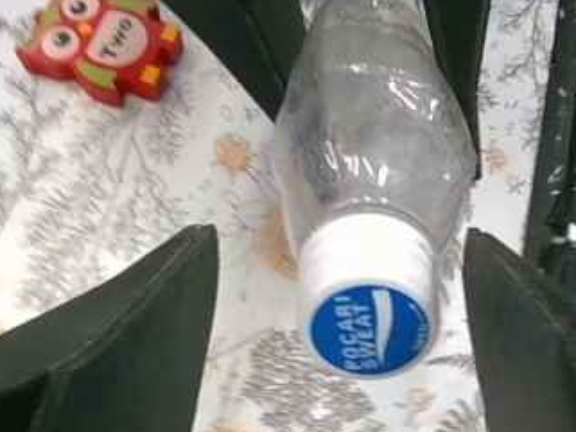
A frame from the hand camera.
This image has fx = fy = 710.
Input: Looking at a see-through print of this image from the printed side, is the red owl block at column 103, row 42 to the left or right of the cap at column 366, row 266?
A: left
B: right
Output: A
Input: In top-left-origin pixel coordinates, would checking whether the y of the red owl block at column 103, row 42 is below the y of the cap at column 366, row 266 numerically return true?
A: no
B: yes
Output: B
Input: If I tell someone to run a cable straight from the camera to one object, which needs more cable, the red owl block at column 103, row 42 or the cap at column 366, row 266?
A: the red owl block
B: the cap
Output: A
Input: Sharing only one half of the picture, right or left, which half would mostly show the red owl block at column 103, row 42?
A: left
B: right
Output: A
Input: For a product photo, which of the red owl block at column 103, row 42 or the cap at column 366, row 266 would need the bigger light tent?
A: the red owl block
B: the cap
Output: A
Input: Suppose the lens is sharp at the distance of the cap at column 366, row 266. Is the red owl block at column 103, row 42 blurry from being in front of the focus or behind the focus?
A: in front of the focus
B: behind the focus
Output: B
